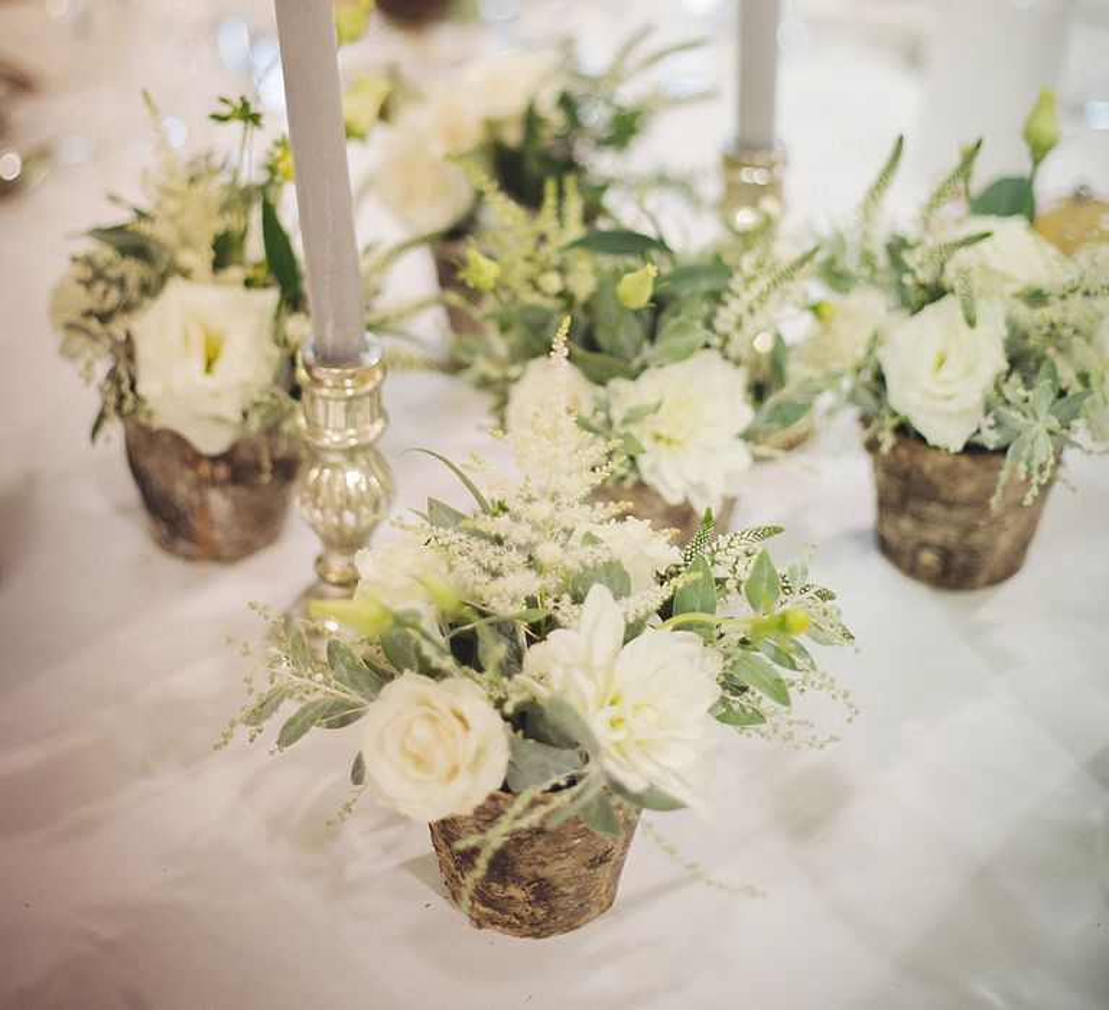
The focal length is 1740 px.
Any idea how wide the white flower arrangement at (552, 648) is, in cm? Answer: approximately 24.5 centimetres
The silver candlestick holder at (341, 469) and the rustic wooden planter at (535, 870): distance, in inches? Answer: approximately 9.6 inches
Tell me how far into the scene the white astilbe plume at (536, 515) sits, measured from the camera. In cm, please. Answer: approximately 73.3 centimetres
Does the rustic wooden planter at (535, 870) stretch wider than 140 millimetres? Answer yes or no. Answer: no
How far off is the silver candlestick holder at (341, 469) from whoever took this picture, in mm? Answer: approximately 891 millimetres
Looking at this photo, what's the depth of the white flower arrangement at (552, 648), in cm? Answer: approximately 70.6 centimetres
